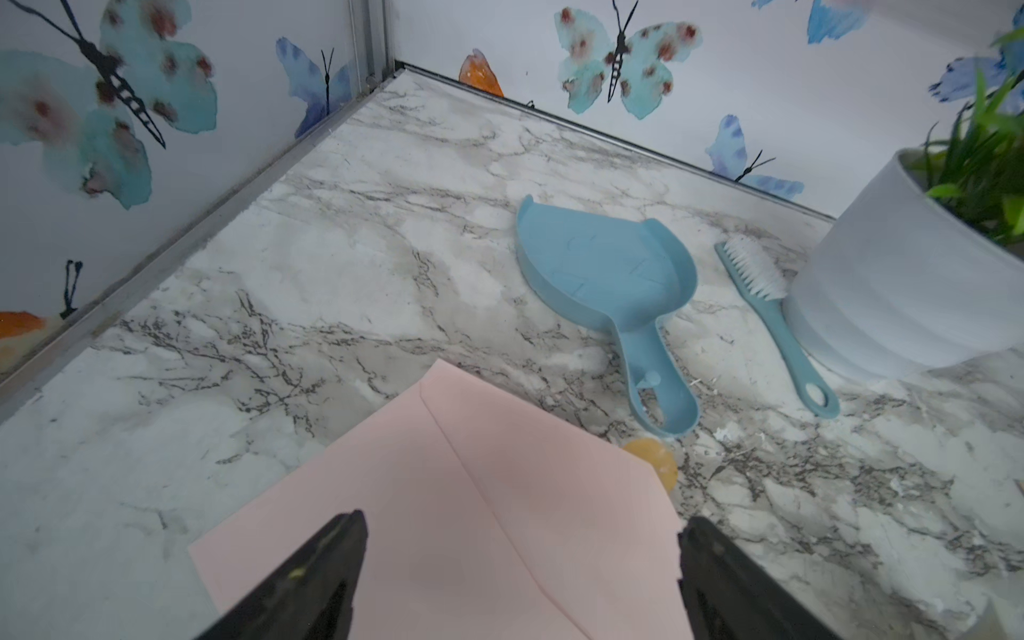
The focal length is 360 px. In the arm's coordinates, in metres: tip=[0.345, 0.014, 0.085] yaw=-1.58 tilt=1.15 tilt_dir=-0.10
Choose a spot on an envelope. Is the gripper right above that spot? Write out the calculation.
Envelope: pixel (524, 527)
Where the gripper would land: (479, 569)
Offset right in the image ≈ 0.021 m
Offset up in the image ≈ 0.016 m
Image right, in the arm's axes = (cos(yaw), sin(yaw)) = (cos(-1.58), sin(-1.58)) = (-0.009, -1.000)
Image up, in the arm's axes = (-sin(yaw), cos(yaw)) = (1.000, -0.009)
Move = offset right · image right + offset up · image up = 0.021 · (-0.009, -1.000) + 0.016 · (1.000, -0.009) = (0.016, -0.021) m
Goal = tip + move = (0.345, 0.014) + (0.016, -0.021) = (0.361, -0.007) m
Distance to move = √(0.016² + (-0.021)²) = 0.026 m
Lined up (within 0.02 m)? 0.026 ≥ 0.02, so no
